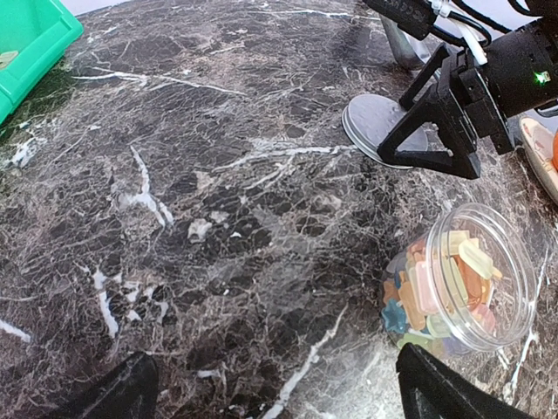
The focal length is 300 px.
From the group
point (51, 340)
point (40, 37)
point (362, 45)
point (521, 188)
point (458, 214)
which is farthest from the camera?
point (362, 45)

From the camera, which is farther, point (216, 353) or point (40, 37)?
point (40, 37)

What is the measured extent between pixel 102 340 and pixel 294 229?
0.428 ft

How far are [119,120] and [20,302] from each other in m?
0.15

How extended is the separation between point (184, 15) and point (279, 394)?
39.9cm

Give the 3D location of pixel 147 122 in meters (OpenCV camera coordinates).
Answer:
(-0.094, -0.067, 0.209)

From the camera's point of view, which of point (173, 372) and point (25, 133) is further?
point (25, 133)

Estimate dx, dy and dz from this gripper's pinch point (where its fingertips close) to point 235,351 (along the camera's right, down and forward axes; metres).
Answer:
(-0.021, 0.019, 0.051)

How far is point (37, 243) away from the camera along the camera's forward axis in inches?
5.73

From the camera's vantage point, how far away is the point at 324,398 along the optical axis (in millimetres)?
138

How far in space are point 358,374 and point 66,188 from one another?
0.22m

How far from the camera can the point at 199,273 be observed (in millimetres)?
161

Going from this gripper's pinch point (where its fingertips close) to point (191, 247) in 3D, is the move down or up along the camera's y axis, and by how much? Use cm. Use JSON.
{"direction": "up", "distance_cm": 3.3}

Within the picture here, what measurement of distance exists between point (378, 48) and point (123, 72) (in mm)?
328

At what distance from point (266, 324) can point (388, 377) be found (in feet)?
0.26

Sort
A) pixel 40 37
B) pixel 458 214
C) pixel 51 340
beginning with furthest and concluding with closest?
pixel 40 37, pixel 458 214, pixel 51 340

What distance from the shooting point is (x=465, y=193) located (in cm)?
24.1

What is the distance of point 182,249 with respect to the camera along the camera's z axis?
166 mm

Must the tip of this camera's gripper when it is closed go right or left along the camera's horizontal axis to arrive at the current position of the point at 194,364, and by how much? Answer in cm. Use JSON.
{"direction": "left", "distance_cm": 4.1}

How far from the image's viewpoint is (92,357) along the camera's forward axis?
124mm

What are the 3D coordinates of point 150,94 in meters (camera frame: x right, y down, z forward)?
(-0.102, -0.097, 0.225)

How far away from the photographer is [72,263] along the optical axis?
147 millimetres

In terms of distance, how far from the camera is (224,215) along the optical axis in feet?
0.60

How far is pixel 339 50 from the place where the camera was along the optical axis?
325mm

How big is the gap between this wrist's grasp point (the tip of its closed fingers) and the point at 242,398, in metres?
0.06

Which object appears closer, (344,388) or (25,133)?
(344,388)

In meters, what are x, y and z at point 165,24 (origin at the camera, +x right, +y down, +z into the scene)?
(-0.126, -0.221, 0.292)
